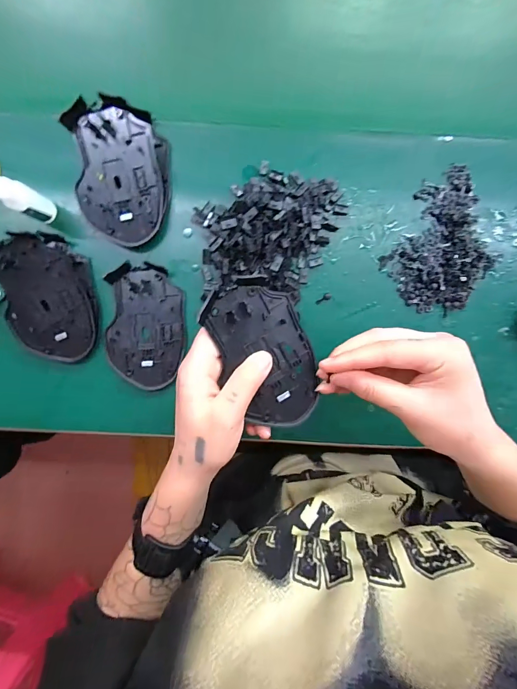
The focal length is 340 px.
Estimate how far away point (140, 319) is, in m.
0.314
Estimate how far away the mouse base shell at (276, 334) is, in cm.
25.4
